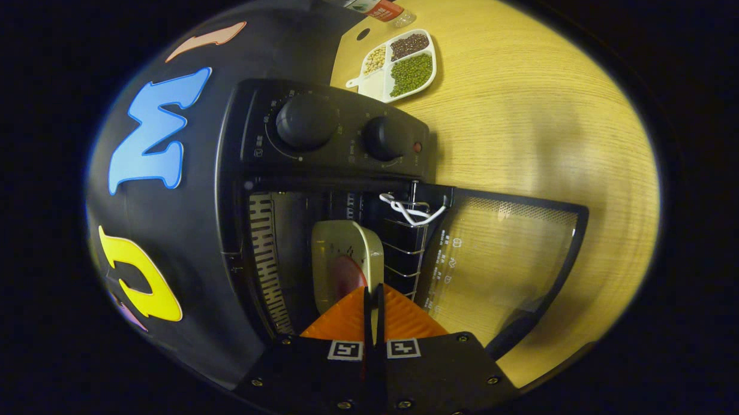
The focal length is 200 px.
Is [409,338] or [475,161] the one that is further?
[475,161]

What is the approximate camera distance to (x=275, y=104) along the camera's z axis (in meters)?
0.080

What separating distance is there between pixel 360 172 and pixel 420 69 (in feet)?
0.593

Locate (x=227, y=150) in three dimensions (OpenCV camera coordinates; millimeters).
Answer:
(-70, -32, 71)

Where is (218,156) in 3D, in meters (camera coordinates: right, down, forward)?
(-0.074, -0.028, 0.069)

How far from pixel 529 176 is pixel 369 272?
0.159 m

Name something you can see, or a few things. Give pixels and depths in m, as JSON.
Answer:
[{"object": "black electric oven", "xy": [321, 169], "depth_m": 0.109}]

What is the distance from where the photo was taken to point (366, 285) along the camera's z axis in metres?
0.141

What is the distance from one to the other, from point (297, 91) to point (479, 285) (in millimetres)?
240

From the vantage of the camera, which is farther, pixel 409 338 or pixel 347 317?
pixel 347 317

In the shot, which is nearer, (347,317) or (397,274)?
(347,317)

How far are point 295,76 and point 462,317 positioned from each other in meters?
0.591

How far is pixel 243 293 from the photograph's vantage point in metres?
0.088

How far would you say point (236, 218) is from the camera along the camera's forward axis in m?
0.081

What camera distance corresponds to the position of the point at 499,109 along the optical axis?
0.122m

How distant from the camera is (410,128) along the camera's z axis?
15.3 centimetres

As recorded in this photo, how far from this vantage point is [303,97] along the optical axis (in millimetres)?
84

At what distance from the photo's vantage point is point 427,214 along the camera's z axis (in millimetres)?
145
